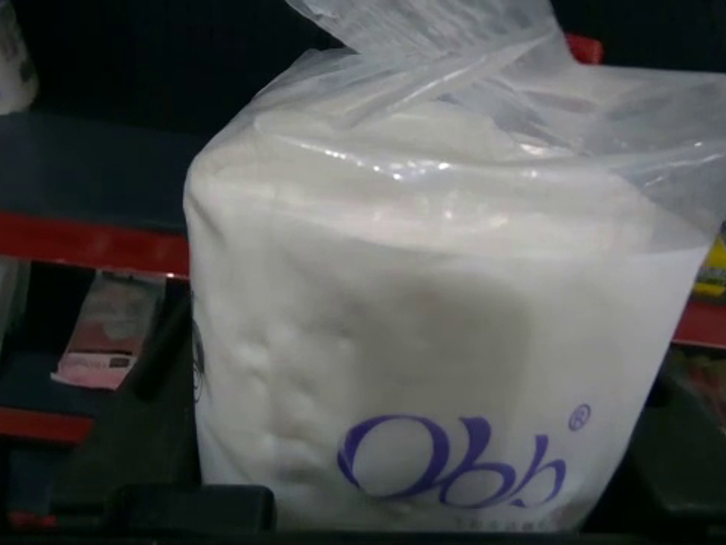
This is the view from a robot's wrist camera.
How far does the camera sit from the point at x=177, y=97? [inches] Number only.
20.2

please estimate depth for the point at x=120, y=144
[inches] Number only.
18.2

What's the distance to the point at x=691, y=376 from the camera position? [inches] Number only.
33.5

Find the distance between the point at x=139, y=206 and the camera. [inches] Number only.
15.9

